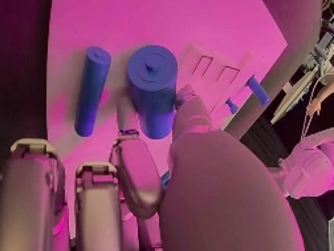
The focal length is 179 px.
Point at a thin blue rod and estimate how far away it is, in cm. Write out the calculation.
Location: (92, 89)
Endpoints: (84, 135), (100, 47)
Size in pixels = sqrt((100 - 84)^2 + (135 - 47)^2) = 89 px
Actual size ≈ 4.8 cm
Distance = focal length * actual size / size in pixels = 179 * 4.8 / 89 = 9.7 cm
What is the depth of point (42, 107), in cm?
9.9
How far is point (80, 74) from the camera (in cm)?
10.0
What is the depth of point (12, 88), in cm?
7.7
